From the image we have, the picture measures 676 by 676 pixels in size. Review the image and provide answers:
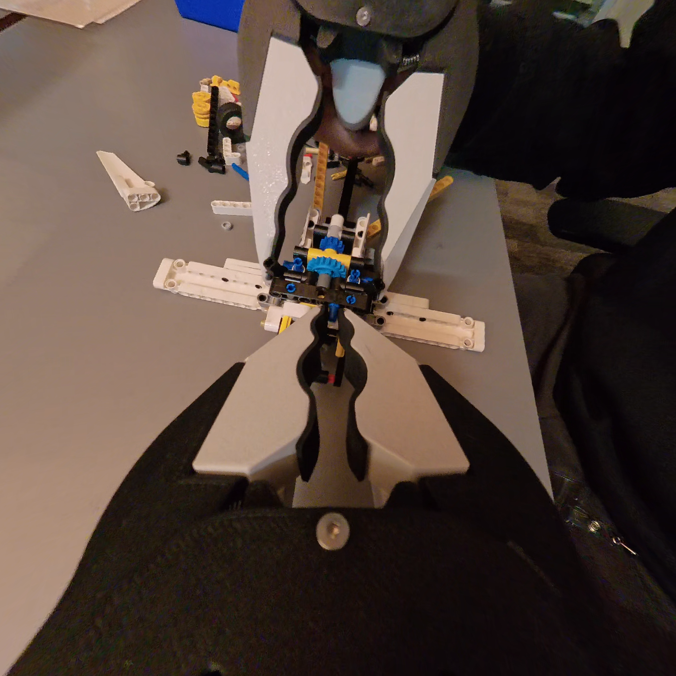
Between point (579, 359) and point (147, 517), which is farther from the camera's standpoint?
point (579, 359)

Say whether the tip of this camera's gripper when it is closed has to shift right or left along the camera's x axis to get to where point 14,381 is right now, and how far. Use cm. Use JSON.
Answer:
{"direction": "left", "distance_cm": 18.6}

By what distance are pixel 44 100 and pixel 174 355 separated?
0.324m

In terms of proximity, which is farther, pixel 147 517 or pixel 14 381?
pixel 14 381

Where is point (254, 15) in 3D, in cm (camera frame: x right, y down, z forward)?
(-3.5, -13.5, 11.9)

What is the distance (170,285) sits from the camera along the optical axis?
0.660 feet

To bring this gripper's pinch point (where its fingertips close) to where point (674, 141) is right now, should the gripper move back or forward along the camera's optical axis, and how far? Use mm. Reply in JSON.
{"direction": "forward", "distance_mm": 86}

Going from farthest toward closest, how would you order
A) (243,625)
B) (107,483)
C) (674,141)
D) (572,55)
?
(674,141), (572,55), (107,483), (243,625)

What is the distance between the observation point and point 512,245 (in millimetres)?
1293

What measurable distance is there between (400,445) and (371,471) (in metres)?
0.011

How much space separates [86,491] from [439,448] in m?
0.178

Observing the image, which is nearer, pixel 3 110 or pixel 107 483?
pixel 107 483

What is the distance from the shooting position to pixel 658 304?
8.61 inches

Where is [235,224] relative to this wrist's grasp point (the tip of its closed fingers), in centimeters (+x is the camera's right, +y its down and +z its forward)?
(-8.6, -8.0, 8.4)

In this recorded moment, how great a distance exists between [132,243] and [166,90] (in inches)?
8.81

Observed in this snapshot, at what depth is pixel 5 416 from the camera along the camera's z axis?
0.155m

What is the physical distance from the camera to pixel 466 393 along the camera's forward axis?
19.2 centimetres

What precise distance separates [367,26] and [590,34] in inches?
9.07

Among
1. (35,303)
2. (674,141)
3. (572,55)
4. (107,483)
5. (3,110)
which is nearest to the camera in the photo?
(107,483)

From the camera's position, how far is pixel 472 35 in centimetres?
12.1

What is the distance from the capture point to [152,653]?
38 millimetres

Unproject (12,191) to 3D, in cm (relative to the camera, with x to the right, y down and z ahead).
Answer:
(-25.9, -11.7, 22.6)

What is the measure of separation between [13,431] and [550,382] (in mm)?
414

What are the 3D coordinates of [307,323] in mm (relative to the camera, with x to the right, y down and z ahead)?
(-13, -6, 118)

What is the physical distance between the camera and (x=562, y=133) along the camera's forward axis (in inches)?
9.72

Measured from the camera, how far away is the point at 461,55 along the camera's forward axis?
0.402 feet

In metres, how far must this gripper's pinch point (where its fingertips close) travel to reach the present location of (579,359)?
0.261
